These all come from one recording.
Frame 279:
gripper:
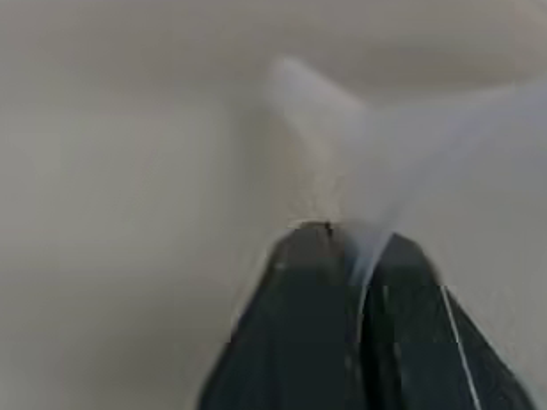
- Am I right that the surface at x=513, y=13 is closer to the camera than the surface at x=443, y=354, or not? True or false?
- False.
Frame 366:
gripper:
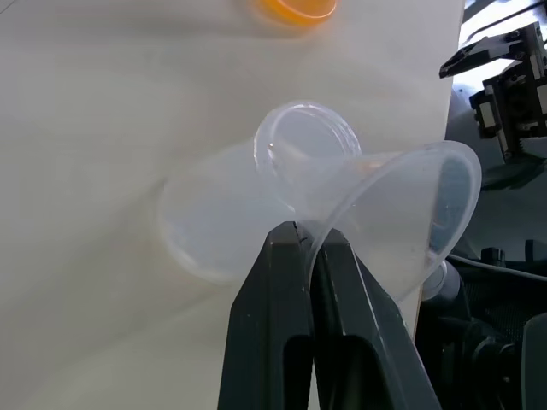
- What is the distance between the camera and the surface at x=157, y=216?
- 20.3 centimetres.
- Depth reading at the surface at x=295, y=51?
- 28.0 centimetres.
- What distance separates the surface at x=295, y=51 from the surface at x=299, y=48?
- 0.5 centimetres.
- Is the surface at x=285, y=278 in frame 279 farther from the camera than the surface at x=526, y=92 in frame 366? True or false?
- False.
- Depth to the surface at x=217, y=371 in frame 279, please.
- 6.4 centimetres.
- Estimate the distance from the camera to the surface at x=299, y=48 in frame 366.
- 28.2 centimetres.
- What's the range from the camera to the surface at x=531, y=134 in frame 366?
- 24.5 centimetres.
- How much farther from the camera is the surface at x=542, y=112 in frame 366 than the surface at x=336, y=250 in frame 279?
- 15.8 centimetres.
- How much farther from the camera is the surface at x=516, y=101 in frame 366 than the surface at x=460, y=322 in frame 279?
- 17.8 centimetres.
